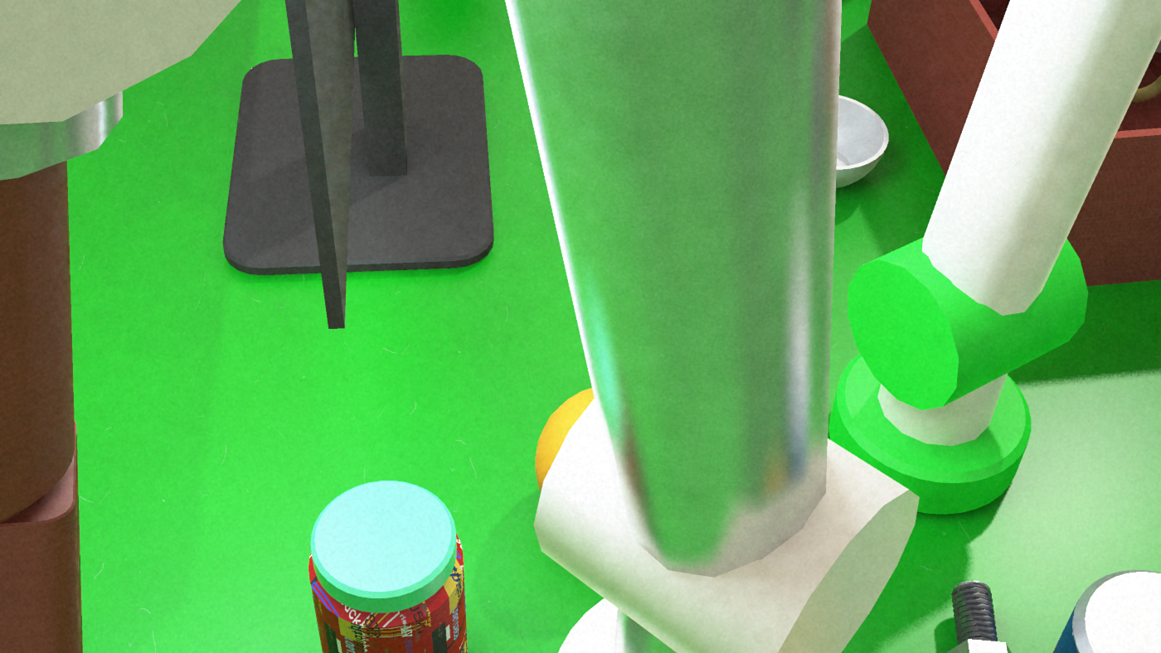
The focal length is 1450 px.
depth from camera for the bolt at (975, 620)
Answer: 71.2 cm.
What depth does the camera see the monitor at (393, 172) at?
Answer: 95.5 cm.
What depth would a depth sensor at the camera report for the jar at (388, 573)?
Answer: 61.9 cm.
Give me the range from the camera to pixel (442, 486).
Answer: 79.0 cm.
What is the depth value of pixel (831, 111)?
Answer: 35.3 cm.
